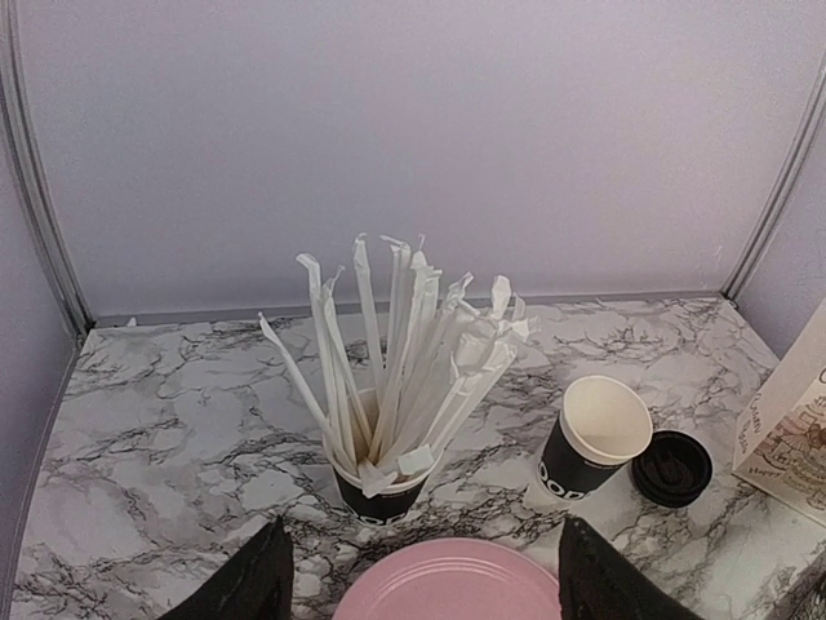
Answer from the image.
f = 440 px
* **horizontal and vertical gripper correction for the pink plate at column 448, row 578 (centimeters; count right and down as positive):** (2.1, 24.0)
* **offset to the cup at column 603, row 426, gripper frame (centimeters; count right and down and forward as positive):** (15.7, 14.4, 21.6)
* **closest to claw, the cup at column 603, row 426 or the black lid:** cup
